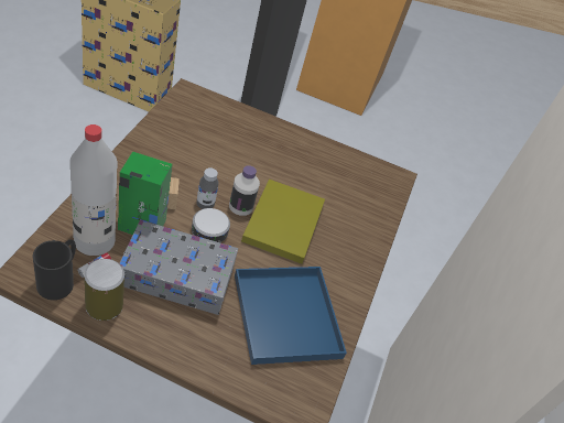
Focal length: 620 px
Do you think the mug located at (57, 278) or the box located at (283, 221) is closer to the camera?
mug
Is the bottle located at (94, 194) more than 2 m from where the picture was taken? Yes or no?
no
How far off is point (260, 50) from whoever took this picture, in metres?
2.22
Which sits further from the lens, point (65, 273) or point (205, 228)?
point (205, 228)
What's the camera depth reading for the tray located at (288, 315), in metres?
1.30
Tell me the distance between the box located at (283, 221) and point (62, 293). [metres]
0.52
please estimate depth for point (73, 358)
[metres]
1.94
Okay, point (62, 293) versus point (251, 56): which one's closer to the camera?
point (62, 293)
